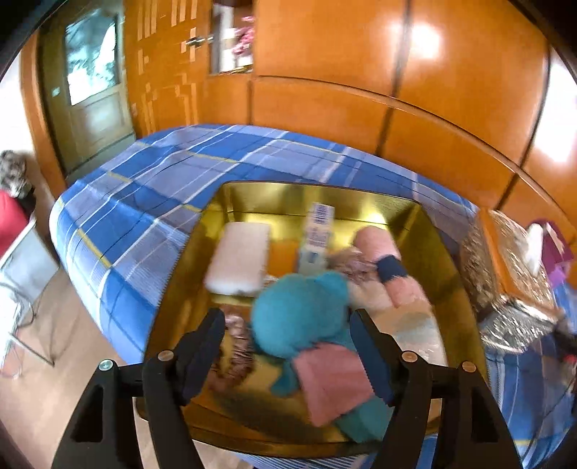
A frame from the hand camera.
Query: Tell me the distance from the viewpoint to the surface at (253, 312). Give it in cm. Reply in plain English.
Result: 16.0 centimetres from the camera.
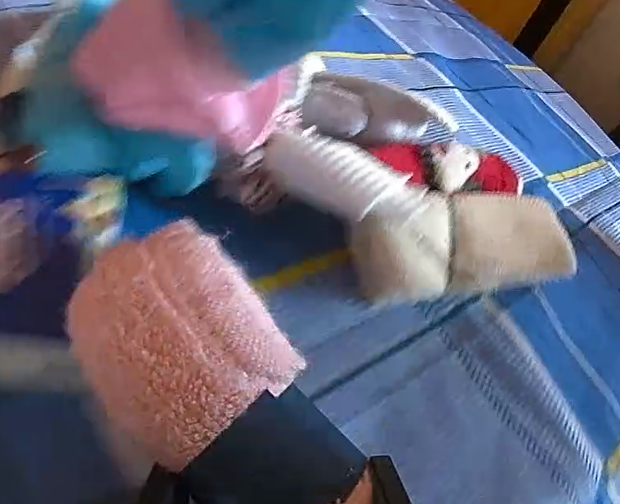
Query: Tell me the distance from the viewpoint to the surface at (241, 150). Give it in cm. Reply in plain English.
Result: 16.1 centimetres from the camera.
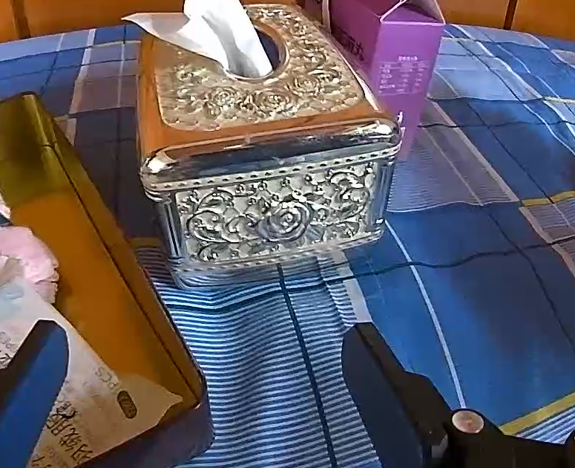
Query: Tell me the distance from the viewpoint to the surface at (153, 18). Give it in cm. Reply in plain English.
Result: 20.8 centimetres from the camera.
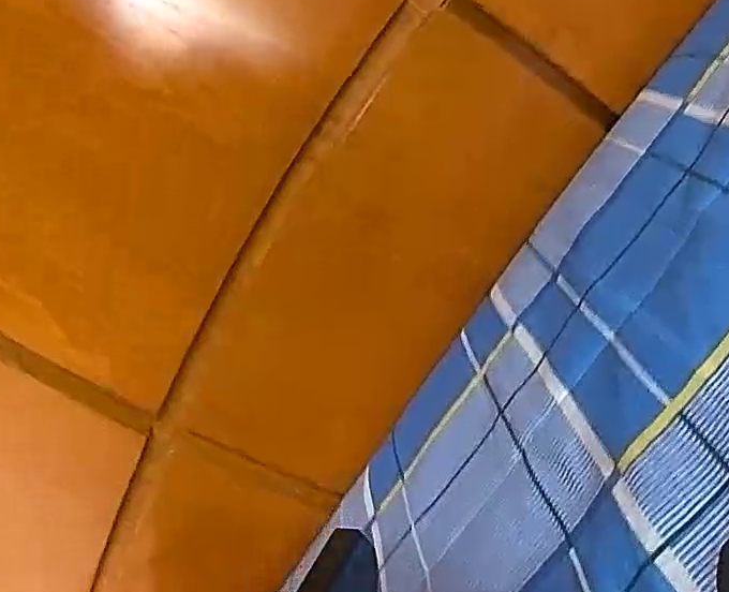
Query: Tell me the distance from the viewpoint to the surface at (70, 470). Give it in cm. Reply in plain English.
Result: 52.4 centimetres from the camera.
